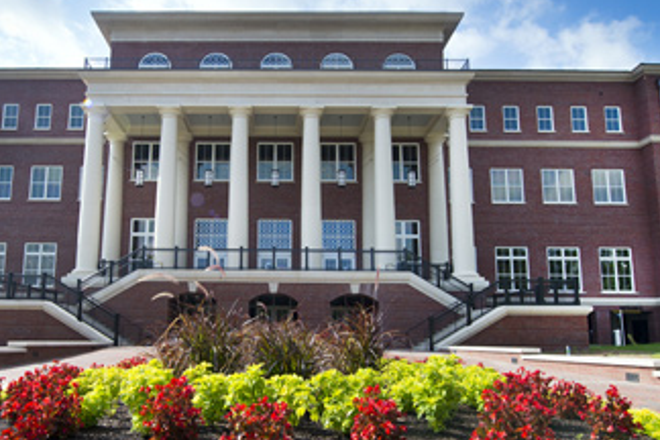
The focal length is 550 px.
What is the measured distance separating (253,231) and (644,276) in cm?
2118

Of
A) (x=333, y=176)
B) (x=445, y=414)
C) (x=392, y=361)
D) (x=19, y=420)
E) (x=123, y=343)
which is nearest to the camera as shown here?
(x=19, y=420)

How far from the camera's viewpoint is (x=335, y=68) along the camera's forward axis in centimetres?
2901

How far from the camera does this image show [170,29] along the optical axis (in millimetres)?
29553

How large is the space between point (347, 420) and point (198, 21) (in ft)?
90.6

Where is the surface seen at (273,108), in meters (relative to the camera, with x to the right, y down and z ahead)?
(-2.75, -5.15, 26.29)

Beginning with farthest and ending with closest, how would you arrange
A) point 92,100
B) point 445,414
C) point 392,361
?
point 92,100
point 392,361
point 445,414

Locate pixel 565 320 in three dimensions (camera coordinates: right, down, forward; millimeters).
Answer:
(8749, 3875, 21803)

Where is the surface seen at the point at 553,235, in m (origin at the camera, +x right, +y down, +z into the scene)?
(11.97, 0.94, 31.83)

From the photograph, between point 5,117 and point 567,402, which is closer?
point 567,402

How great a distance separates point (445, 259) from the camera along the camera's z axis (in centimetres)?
2795

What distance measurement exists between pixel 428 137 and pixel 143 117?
14.9m

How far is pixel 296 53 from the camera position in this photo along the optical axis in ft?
98.9

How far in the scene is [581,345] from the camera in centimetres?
2159

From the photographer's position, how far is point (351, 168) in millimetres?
30281

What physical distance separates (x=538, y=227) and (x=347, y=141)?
453 inches

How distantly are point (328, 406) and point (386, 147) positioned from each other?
67.9ft

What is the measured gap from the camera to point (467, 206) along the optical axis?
25.7m

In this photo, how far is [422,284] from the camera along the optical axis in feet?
73.4

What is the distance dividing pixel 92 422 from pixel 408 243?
24.6m

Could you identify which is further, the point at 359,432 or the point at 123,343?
the point at 123,343

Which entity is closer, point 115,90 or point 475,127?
point 115,90

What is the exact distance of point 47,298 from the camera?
68.5 ft
